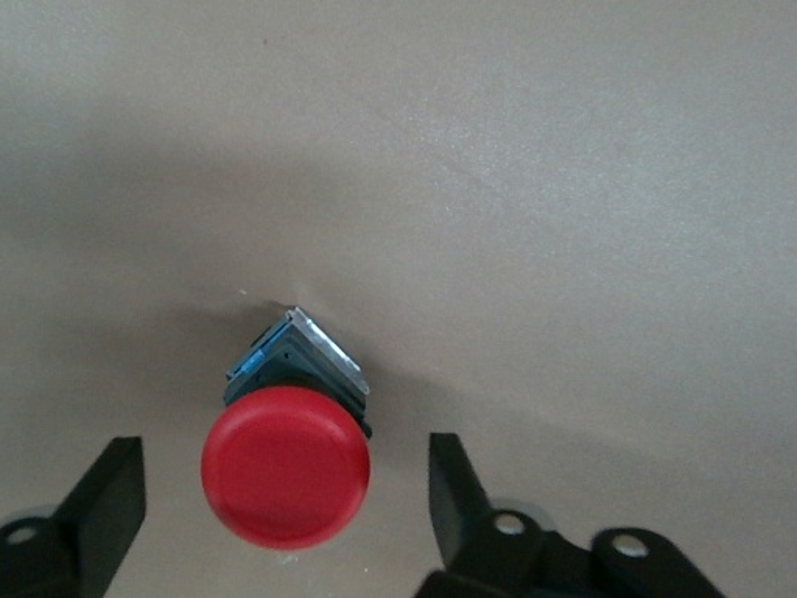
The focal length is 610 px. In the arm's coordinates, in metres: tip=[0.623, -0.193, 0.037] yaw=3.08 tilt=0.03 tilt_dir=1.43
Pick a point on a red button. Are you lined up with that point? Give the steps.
Red button: at (288, 475)
Spot straight below the gripper: (287, 459)
Gap right in the picture: about 0.002 m
Gap up in the picture: about 0.011 m (as if seen from straight overhead; perspective puts the point's pixel below the landing spot)
Picture right, in the arm's axes = (cos(yaw), sin(yaw)) = (cos(3.08), sin(3.08)) = (-0.998, 0.062)
Picture up, in the arm's axes = (-sin(yaw), cos(yaw)) = (-0.062, -0.998)
Move = gap right * picture right + gap up * picture up = 0.002 * (-0.998, 0.062) + 0.011 * (-0.062, -0.998) = (-0.003, -0.011) m
Target = tip + move = (0.623, -0.193) + (-0.003, -0.011) = (0.620, -0.204) m
Distance to move = sqrt((-0.003)^2 + (-0.011)^2) = 0.011 m
Lined up (within 0.02 m)? 0.011 < 0.02, so yes
